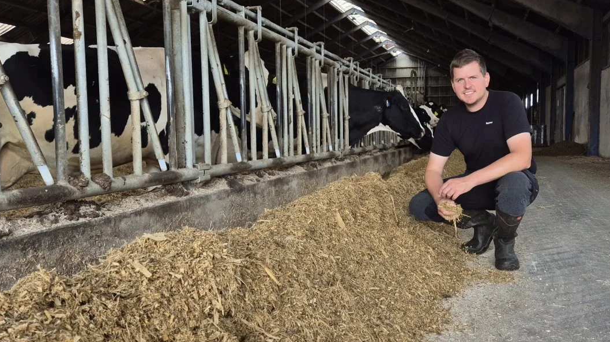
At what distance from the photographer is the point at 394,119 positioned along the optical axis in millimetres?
8615

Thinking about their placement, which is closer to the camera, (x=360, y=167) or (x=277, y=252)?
(x=277, y=252)

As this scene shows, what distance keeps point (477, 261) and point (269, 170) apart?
200 cm

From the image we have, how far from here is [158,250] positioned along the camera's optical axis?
1807 millimetres

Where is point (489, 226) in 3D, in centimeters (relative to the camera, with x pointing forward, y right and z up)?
(354, 130, -39)

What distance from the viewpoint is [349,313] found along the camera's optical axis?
2.04 meters

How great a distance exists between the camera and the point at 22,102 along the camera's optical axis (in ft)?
10.0

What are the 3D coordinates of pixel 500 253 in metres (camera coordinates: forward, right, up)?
(3.20, 1.24, -0.53)

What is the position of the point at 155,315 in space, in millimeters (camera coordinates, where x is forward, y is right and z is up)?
(1524, -457, -441)

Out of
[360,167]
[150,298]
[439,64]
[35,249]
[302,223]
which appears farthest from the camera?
[439,64]

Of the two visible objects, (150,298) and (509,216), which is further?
(509,216)

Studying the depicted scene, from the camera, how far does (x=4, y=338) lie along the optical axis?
1177 millimetres

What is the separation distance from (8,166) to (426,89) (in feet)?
112

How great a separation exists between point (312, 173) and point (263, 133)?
101cm

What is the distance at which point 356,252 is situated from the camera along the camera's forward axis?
275 centimetres

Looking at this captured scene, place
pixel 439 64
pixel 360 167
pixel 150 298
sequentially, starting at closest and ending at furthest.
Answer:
1. pixel 150 298
2. pixel 360 167
3. pixel 439 64

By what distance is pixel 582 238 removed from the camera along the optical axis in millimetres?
3701

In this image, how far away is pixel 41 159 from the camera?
204 cm

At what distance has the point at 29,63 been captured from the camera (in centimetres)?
306

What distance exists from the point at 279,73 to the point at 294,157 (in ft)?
2.79

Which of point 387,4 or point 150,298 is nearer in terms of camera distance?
point 150,298

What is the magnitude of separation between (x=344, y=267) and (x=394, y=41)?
94.9ft

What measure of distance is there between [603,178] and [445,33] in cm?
1324
